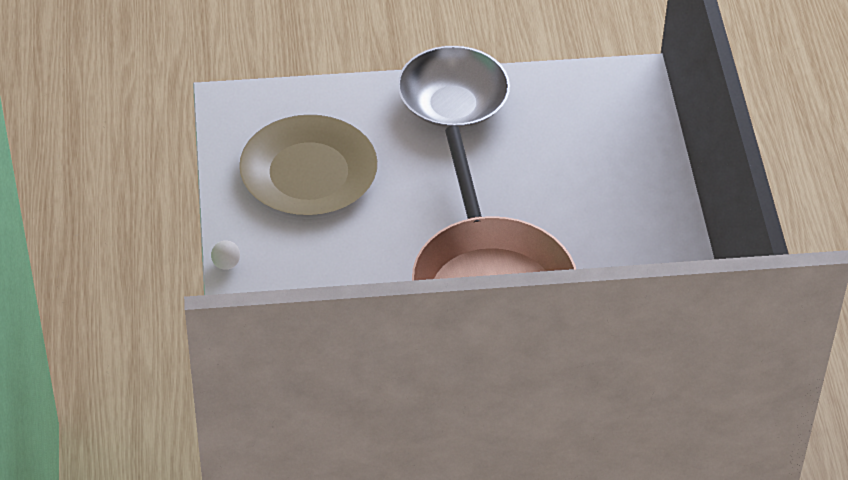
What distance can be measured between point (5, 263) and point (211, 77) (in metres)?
1.42

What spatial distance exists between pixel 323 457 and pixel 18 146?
203.0 centimetres

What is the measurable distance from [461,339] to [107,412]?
65.98 inches

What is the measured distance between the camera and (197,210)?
452.7cm

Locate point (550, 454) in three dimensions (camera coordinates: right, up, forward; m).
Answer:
(0.162, -0.275, 2.846)

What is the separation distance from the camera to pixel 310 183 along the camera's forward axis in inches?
132.95

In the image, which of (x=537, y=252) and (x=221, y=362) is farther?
(x=537, y=252)

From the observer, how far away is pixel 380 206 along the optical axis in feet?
11.00

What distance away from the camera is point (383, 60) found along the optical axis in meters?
4.83

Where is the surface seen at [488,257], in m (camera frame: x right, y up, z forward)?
(0.095, -0.026, 3.284)

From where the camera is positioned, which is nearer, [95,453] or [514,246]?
[514,246]

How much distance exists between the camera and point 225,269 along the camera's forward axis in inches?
128.05

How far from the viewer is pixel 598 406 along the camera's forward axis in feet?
9.12

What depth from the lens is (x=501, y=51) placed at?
190.96 inches

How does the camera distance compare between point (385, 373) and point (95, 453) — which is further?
point (95, 453)

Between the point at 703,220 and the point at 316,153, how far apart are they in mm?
600

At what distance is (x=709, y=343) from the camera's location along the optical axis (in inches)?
106.56

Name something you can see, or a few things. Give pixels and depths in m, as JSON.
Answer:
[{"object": "ball", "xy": [225, 255], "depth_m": 3.234}, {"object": "bowl", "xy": [453, 86], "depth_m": 3.520}]
